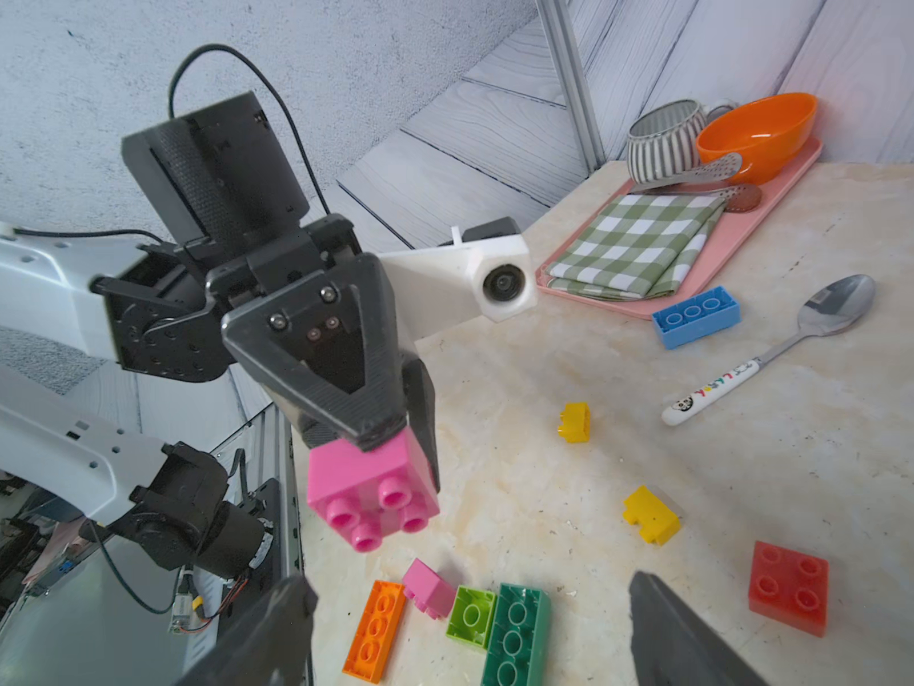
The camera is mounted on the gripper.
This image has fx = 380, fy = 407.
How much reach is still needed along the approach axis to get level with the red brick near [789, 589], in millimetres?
Approx. 71 mm.
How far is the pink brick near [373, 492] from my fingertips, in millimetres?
Approx. 36 mm.
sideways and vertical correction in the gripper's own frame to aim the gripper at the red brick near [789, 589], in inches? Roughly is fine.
Right: 7 in, down: 4 in.
